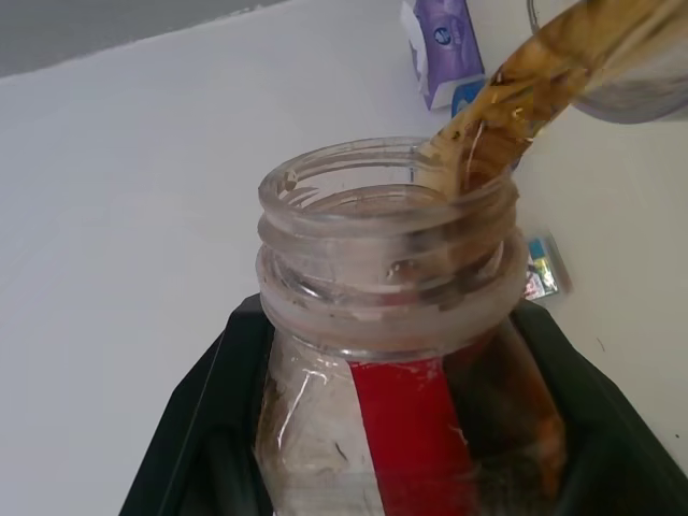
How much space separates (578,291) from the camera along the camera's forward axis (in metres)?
0.425

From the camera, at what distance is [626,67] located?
8.1 cm

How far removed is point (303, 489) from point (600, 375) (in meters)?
0.051

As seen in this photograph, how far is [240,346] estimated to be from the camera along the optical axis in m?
0.069

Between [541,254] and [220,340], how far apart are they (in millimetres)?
444

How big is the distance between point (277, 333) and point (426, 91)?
23.34 inches

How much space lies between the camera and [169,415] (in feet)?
0.205

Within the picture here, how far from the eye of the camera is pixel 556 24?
0.260 ft

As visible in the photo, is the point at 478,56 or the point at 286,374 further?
the point at 478,56

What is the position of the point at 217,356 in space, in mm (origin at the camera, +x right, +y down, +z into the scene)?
(-20, 16, 68)

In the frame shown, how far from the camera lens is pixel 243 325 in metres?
0.072

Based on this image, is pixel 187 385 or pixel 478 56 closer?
pixel 187 385

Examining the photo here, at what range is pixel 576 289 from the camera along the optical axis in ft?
1.407

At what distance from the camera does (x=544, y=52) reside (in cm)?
7.5

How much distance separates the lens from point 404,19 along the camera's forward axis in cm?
56.0

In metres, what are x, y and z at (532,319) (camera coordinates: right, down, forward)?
(0.032, 0.011, 0.073)

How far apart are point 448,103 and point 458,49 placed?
0.081 metres

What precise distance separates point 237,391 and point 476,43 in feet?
1.919

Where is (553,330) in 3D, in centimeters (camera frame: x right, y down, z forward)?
(3.6, 1.2, 7.3)
